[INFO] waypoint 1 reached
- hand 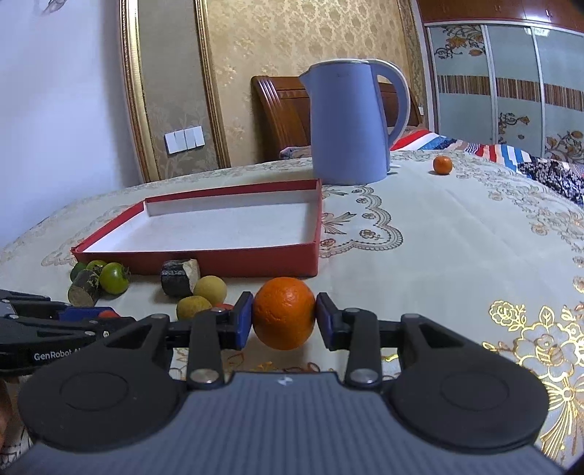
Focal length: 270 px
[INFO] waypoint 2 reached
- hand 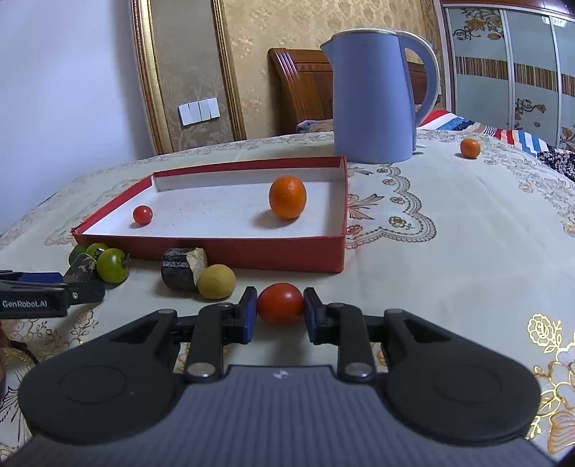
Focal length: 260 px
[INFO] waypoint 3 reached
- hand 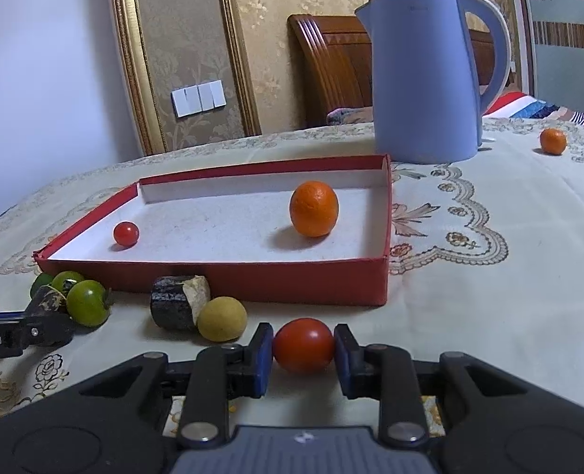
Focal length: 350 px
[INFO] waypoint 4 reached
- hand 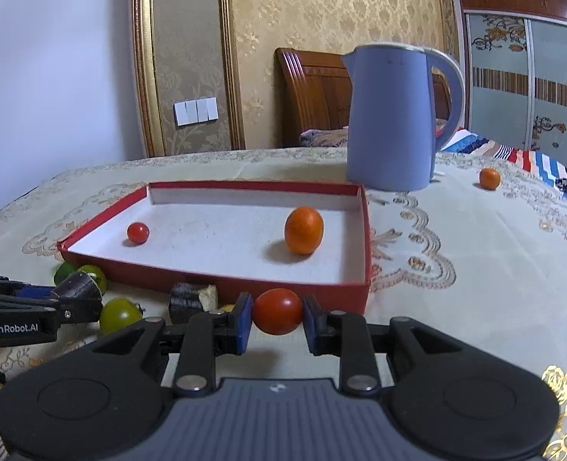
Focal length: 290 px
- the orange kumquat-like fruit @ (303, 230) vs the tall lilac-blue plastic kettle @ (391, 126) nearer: the orange kumquat-like fruit
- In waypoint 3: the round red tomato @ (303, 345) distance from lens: 128 mm
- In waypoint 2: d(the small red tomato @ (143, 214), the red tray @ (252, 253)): 196 mm
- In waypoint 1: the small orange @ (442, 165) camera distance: 469 mm
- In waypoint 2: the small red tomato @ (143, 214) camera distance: 319 mm
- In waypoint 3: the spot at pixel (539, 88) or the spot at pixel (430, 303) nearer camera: the spot at pixel (430, 303)
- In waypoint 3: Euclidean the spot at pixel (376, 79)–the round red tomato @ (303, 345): 420 mm
